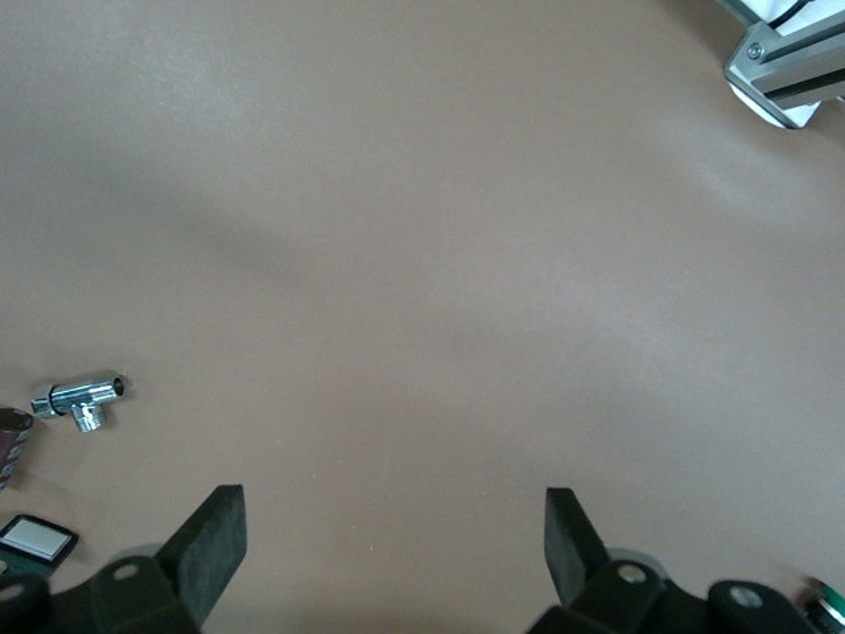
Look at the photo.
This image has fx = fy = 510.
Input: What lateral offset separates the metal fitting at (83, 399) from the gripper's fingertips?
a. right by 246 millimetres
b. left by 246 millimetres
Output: b. left by 246 millimetres
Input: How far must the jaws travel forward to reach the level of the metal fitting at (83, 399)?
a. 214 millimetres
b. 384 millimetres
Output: a. 214 millimetres
